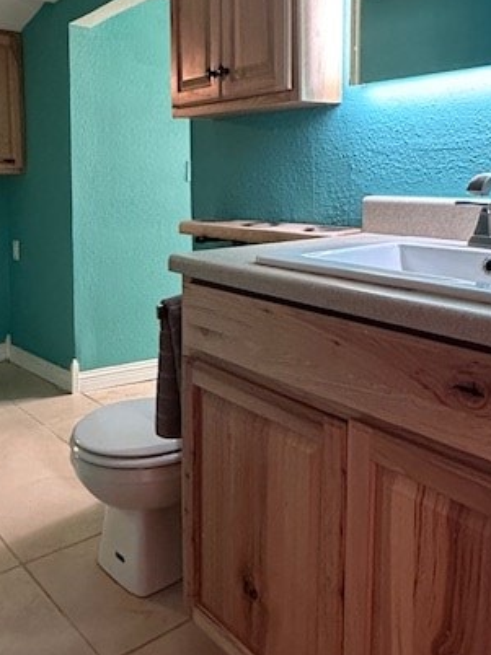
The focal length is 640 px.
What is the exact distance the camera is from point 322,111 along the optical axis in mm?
1782

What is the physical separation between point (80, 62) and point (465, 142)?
209 centimetres

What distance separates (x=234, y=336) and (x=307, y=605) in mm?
476

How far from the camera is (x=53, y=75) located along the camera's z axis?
300 cm

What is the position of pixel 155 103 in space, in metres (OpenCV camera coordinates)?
(-0.47, -1.17, 3.18)

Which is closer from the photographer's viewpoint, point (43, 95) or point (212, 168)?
point (212, 168)

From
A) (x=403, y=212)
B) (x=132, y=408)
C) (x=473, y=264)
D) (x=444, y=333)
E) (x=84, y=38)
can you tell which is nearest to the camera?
(x=444, y=333)

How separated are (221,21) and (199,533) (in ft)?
4.52

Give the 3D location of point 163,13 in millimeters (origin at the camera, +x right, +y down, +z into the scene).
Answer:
(-414, -1607, 3080)

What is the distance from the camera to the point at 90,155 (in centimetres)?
299

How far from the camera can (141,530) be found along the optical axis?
1.72 m

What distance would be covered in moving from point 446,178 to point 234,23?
750mm

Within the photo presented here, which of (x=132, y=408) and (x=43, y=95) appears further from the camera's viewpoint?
(x=43, y=95)

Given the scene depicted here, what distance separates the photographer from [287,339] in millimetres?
1089

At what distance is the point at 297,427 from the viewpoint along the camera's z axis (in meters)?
1.11

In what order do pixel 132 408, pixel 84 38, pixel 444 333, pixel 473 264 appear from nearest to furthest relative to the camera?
pixel 444 333
pixel 473 264
pixel 132 408
pixel 84 38

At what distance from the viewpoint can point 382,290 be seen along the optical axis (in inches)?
37.3

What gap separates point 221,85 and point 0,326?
2.45 metres

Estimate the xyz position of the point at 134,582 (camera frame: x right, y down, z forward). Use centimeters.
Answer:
(-29, 66, 174)

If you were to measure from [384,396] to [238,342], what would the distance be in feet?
1.07

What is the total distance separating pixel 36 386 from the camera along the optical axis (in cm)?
330

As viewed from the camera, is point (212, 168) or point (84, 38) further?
point (84, 38)

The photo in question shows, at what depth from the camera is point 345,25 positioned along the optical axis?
1.66 m
